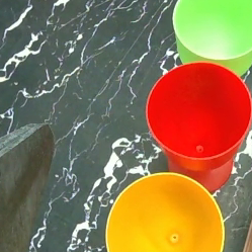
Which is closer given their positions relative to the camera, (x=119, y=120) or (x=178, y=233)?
(x=178, y=233)

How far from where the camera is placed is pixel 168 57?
50.8cm

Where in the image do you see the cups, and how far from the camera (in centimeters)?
(198, 111), 38.1 centimeters

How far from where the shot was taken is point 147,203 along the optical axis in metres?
0.339

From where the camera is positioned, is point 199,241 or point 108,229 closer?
point 108,229

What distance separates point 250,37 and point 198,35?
0.155ft

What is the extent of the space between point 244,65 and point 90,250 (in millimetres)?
257

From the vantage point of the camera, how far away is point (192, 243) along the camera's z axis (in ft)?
1.198

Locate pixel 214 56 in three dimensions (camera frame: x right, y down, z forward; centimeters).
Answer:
(8.1, -6.5, 36.0)

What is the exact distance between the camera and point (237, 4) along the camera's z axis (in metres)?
0.347

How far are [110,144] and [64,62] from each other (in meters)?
0.130

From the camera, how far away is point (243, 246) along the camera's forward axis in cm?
42.4

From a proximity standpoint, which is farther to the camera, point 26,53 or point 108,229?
point 26,53

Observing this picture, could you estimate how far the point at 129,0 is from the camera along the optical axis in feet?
1.791

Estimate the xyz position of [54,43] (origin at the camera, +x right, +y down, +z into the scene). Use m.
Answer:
(-0.095, -0.111, 0.542)

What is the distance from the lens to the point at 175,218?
37.8 centimetres

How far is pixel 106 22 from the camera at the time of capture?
54.0 cm

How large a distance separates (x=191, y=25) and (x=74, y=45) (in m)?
0.222
